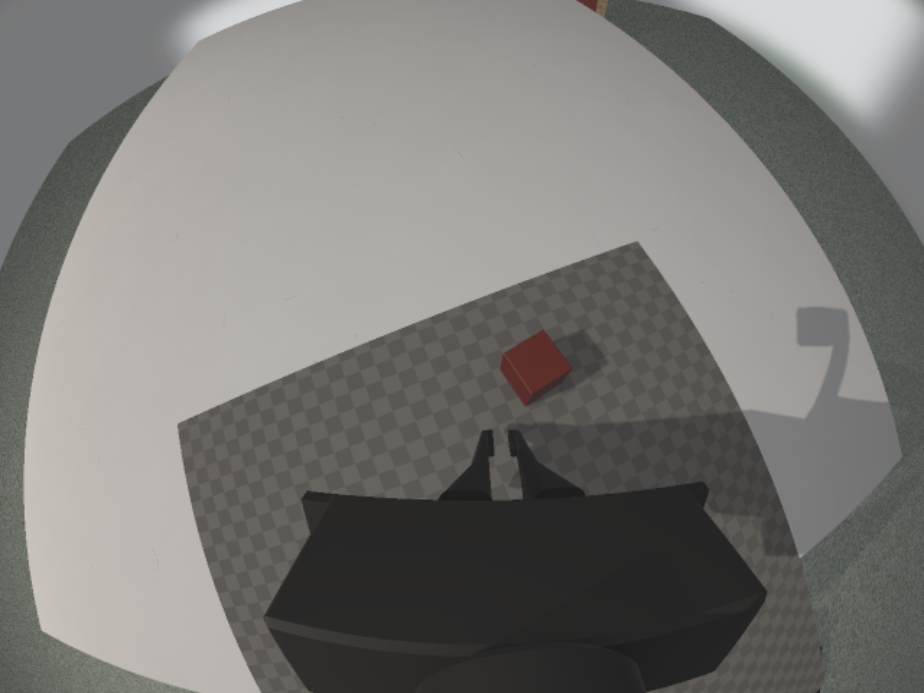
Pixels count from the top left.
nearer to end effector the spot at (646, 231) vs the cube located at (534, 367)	The cube located at (534, 367)
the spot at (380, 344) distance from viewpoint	20cm
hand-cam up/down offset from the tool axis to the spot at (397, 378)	Up by 2cm
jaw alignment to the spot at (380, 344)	Left by 6cm / up by 3cm
